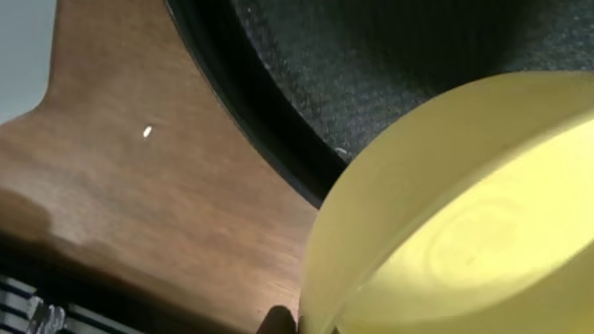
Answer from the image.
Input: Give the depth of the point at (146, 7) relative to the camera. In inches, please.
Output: Close to 7.2 inches.
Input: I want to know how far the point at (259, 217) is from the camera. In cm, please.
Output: The camera is 22.8 centimetres from the point at (259, 217).
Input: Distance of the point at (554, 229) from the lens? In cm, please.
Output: 10.3 centimetres.
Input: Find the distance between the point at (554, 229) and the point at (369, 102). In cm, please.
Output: ~9.8 centimetres
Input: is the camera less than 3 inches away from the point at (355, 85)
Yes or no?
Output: no
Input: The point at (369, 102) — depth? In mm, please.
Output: Depth: 187 millimetres.
